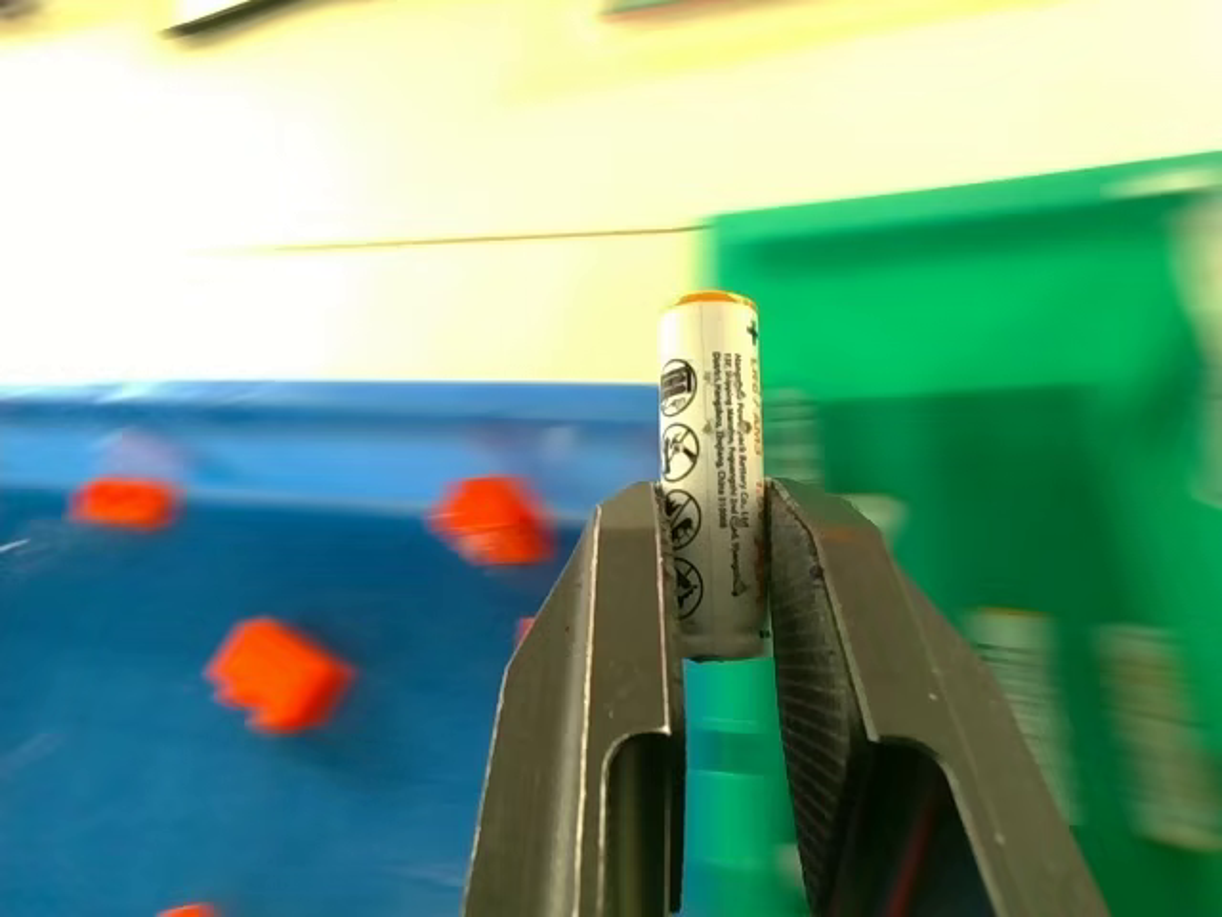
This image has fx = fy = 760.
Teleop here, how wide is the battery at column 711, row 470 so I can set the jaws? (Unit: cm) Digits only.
1.3

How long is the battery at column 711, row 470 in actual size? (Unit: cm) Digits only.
4.7

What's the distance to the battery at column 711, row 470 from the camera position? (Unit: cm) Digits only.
9.4

